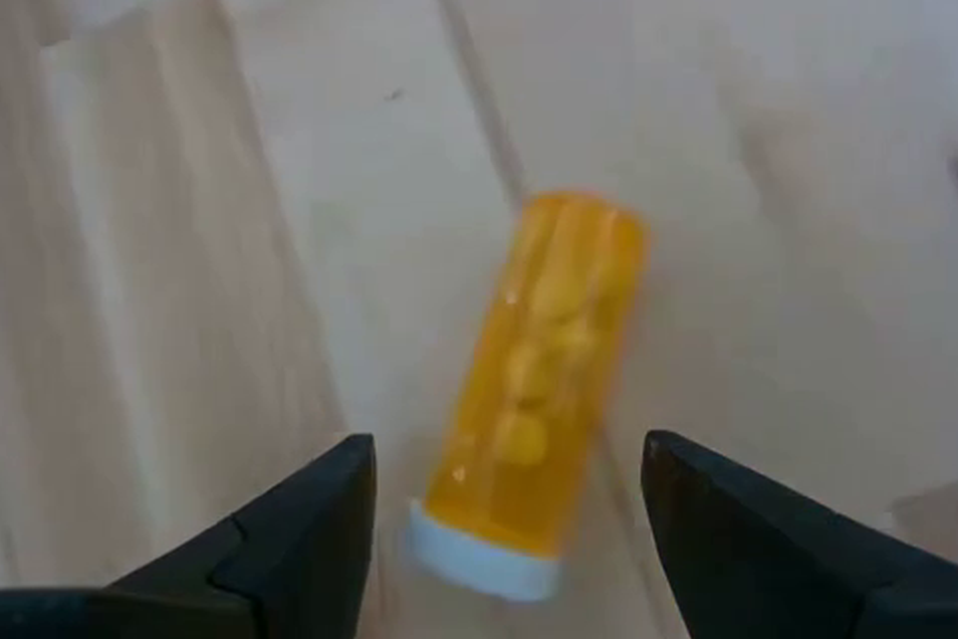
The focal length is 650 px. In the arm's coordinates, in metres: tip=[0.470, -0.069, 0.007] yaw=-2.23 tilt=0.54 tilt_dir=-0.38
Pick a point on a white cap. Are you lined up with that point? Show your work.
White cap: at (483, 555)
Going straight down, the gripper lands at: (508, 463)
Gap right in the image ≈ -0.005 m
Gap up in the image ≈ -0.015 m
Image right, in the arm's axes = (cos(yaw), sin(yaw)) = (cos(-2.23), sin(-2.23)) = (-0.612, -0.790)
Image up, in the arm's axes = (-sin(yaw), cos(yaw)) = (0.790, -0.612)
Move = gap right × image right + gap up × image up = -0.005 × (-0.612, -0.790) + (-0.015) × (0.790, -0.612) = (-0.009, 0.013) m
Target = tip + move = (0.470, -0.069) + (-0.009, 0.013) = (0.461, -0.056) m
Length of the move = √((-0.009)² + 0.013²) = 0.016 m
Lined up (within 0.02 m)? 0.016 < 0.02, so yes
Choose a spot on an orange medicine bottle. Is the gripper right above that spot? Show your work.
Orange medicine bottle: at (533, 374)
Going straight down, the gripper lands at: (508, 463)
Gap right in the image ≈ 0.004 m
Gap up in the image ≈ 0.014 m
Image right, in the arm's axes = (cos(yaw), sin(yaw)) = (cos(-2.23), sin(-2.23)) = (-0.612, -0.790)
Image up, in the arm's axes = (-sin(yaw), cos(yaw)) = (0.790, -0.612)
Move = gap right × image right + gap up × image up = 0.004 × (-0.612, -0.790) + 0.014 × (0.790, -0.612) = (0.009, -0.012) m
Target = tip + move = (0.470, -0.069) + (0.009, -0.012) = (0.479, -0.081) m
Length of the move = √(0.009² + (-0.012)²) = 0.015 m
Lined up (within 0.02 m)? 0.015 < 0.02, so yes
